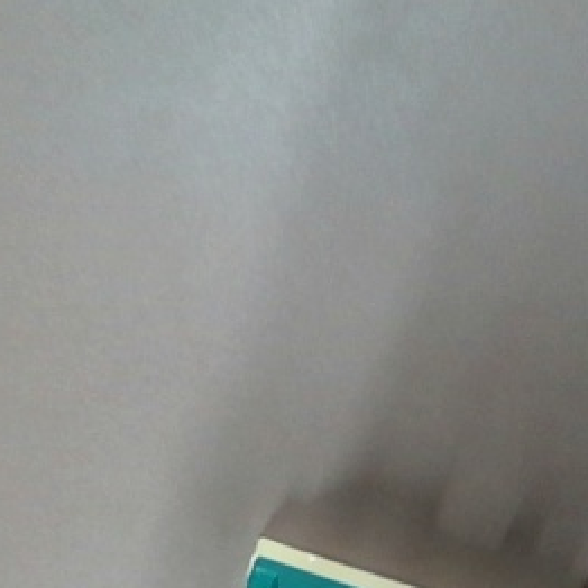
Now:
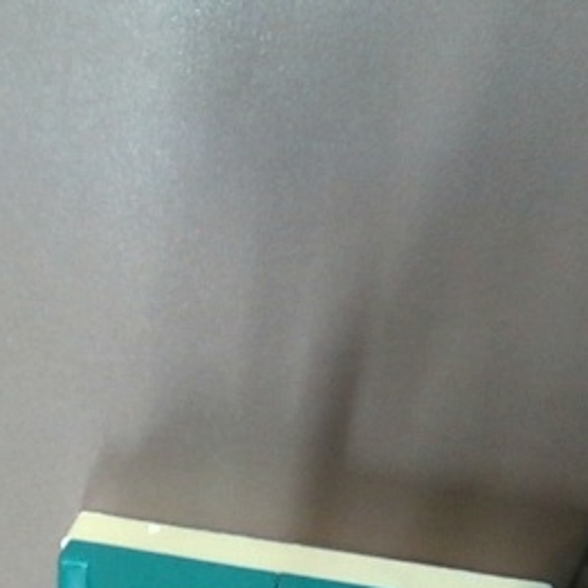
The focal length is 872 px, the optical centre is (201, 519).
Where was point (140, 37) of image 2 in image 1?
[380, 244]
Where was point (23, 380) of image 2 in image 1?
[243, 441]
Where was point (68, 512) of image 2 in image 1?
[254, 536]
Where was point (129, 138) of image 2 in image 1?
[357, 302]
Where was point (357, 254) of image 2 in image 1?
[490, 402]
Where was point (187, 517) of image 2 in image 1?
[334, 552]
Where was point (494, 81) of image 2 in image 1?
out of view
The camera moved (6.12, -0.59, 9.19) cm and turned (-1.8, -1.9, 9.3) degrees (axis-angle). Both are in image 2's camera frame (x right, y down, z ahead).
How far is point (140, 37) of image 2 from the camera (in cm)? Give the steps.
Same point in image 1: (380, 244)
Lens distortion: too large to triangulate
Depth by eye: about 17.2 cm
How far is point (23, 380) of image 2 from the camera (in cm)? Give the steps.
Same point in image 1: (243, 441)
Lens distortion: small
Without the rotation = (243, 441) rotated by (1.8, 1.9, -9.3) degrees = (257, 405)
Shift in x = 257 - 23 = 234 px
Pixels from centre = 257 - 201 = 56 px
Depth = (focal length * move right - pixels from centre * move ahead) / shift = (872 * 6.12 - 56 * 9.19) / 234 = (5336.64 - 514.64) / 234 = 4822 / 234 = 20.6 cm
